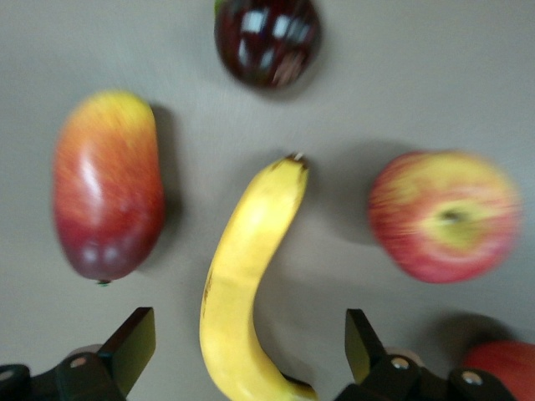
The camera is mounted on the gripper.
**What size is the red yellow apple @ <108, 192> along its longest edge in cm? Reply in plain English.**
It's 11.7 cm long.

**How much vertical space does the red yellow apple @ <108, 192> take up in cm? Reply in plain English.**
It's 5.5 cm tall.

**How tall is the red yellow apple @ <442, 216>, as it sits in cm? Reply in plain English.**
It's 6.6 cm tall.

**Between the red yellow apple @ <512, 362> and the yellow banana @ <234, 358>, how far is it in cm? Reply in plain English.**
roughly 17.1 cm

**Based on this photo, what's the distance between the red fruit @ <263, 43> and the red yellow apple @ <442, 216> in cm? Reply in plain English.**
roughly 12.5 cm

